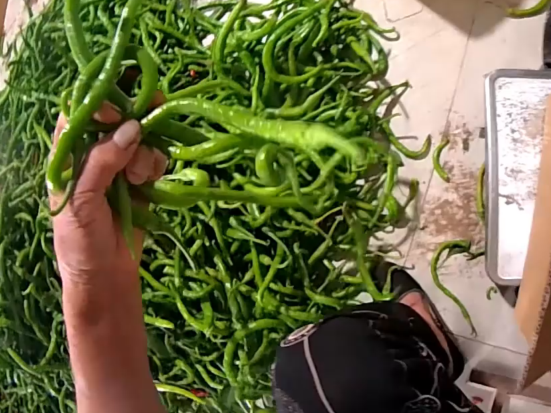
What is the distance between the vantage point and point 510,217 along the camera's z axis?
52.3 cm

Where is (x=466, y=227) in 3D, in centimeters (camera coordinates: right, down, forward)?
(31.7, 3.6, 63.2)

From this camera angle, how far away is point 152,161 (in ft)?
0.875

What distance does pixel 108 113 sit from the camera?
242 mm

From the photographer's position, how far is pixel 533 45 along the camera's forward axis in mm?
587

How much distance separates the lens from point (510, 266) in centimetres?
51.8

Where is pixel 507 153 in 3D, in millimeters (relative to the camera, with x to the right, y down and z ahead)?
(335, -79, 527)

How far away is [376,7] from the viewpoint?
694 millimetres

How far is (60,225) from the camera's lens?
0.237m

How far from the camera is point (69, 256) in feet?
0.788

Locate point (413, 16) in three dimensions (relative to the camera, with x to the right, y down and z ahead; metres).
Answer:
(0.242, -0.353, 0.669)

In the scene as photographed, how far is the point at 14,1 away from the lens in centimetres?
120.7
